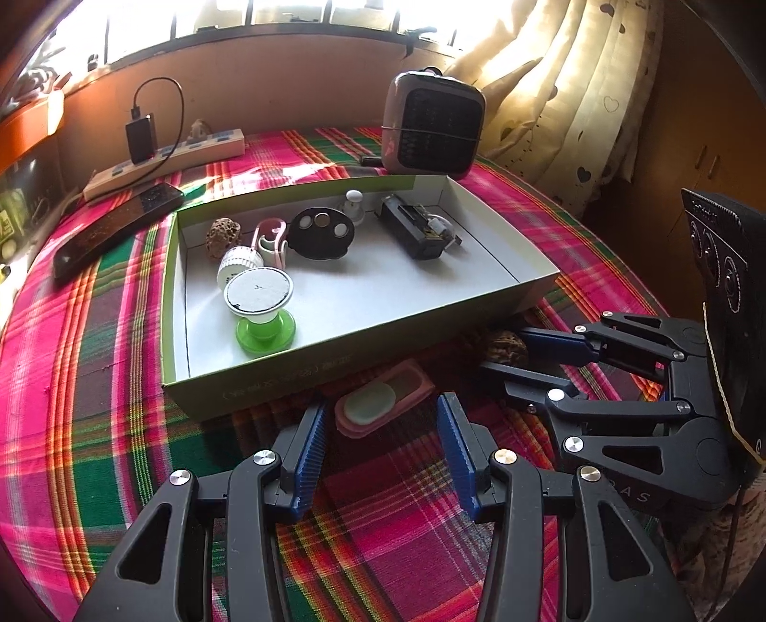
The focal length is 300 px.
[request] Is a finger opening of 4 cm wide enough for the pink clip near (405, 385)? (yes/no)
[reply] yes
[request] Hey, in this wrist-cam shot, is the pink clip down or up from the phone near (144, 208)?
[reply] down
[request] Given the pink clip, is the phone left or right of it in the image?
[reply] left
